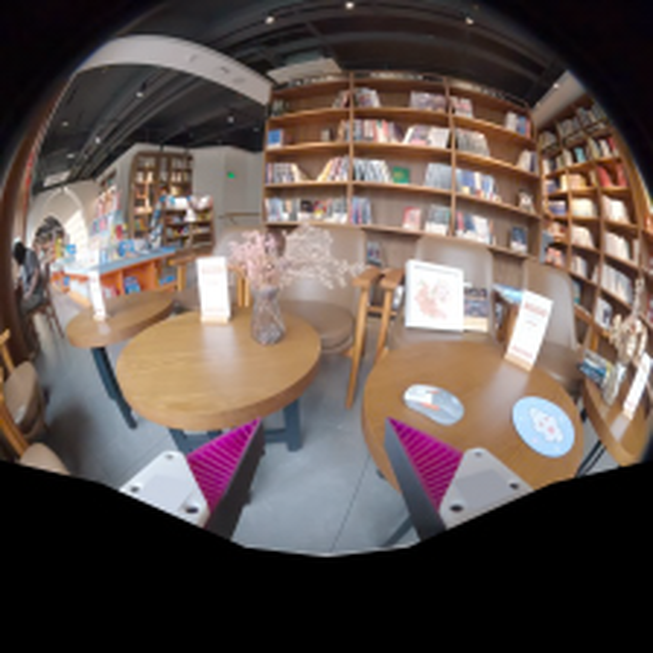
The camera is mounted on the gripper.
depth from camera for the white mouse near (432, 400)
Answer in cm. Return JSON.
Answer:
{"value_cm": 42.8}
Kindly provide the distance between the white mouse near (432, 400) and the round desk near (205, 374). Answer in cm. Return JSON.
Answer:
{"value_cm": 47.5}
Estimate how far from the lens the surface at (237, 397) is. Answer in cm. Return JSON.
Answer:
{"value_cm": 45.6}
